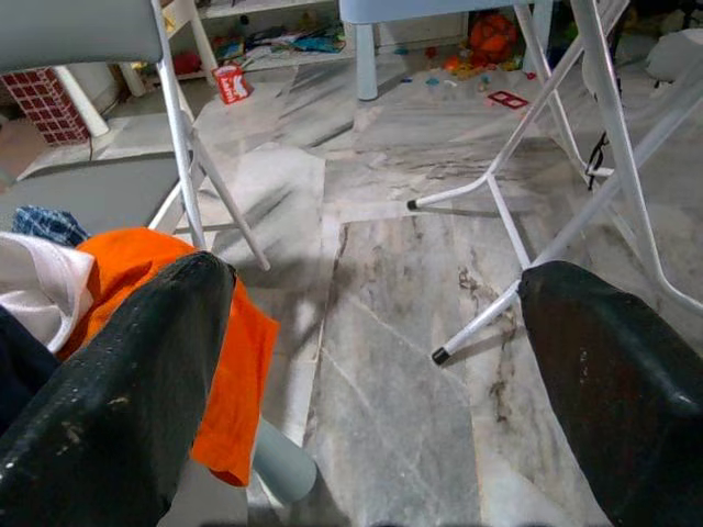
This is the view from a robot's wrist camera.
Prompt: Find the distance between the spot at pixel 307,282 and the camera.
Response: 1.113 meters

Prompt: Is the spot at pixel 683,228 farther from the camera than the spot at pixel 353,464? (Y/N)
Response: Y

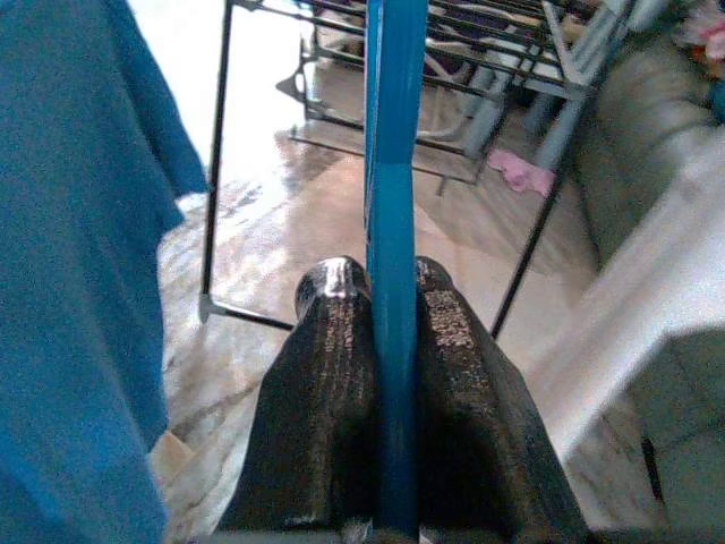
Prompt: Find the distance between the spot at pixel 697,83 and the camera.
Response: 0.956 meters

Prompt: Is the spot at pixel 170,355 farther from the camera than the spot at pixel 482,346? (Y/N)
Response: Y

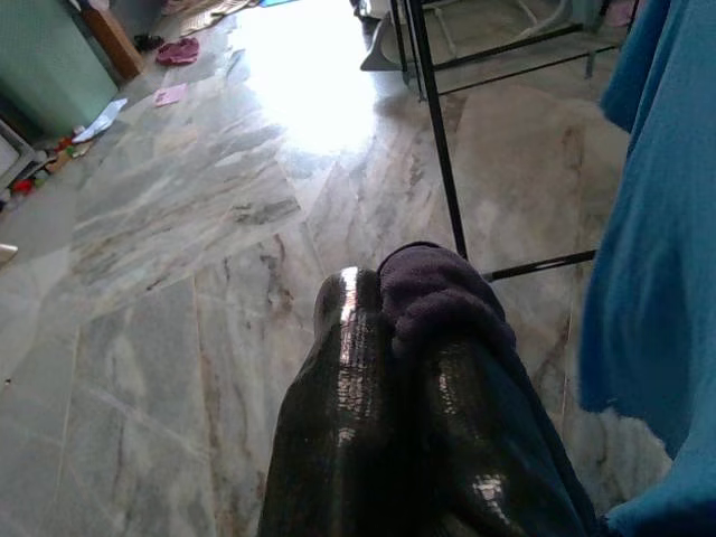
Prompt: Find the distance between the spot at pixel 555,271 and the camera.
Response: 0.848 meters

Prompt: Is the spot at pixel 195,153 farther from the camera than the spot at pixel 145,313? (Y/N)
Response: Y

